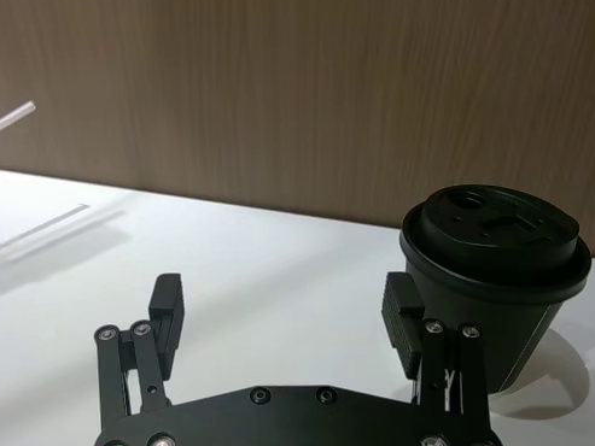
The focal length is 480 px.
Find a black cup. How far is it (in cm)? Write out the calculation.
Location: (496, 257)
Edges: (436, 192), (548, 325)
Size in the image = sqrt((548 - 436)^2 + (325 - 192)^2) = 174 px
Real size ≈ 8.4 cm
Depth = focal length * real size / size in the image = 480 * 8.4 / 174 = 23.2 cm
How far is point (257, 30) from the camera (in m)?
0.380
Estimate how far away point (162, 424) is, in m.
0.116
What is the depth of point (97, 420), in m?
0.271
